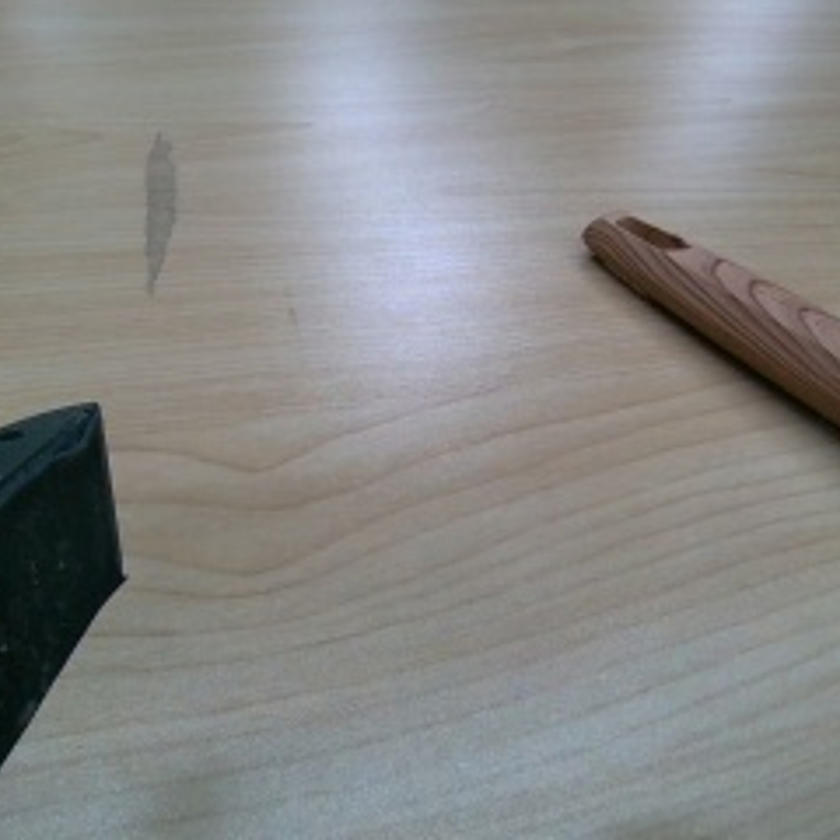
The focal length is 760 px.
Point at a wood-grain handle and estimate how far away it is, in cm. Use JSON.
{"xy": [799, 344], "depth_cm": 17.5}
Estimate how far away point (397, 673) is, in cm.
12.8
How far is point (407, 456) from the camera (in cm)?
16.3
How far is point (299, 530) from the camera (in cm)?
14.8
